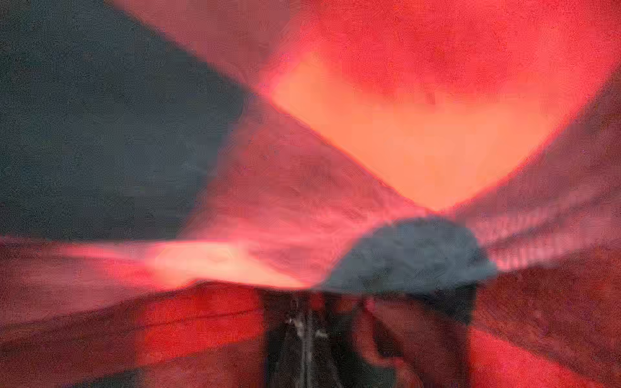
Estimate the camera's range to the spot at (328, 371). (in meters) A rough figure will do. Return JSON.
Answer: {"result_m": 0.06}
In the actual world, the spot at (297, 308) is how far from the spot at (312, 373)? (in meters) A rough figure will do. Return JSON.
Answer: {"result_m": 0.03}
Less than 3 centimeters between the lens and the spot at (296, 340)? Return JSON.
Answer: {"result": false}
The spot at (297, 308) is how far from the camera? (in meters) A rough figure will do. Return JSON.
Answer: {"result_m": 0.09}
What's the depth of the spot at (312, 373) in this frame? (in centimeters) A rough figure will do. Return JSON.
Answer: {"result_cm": 6}
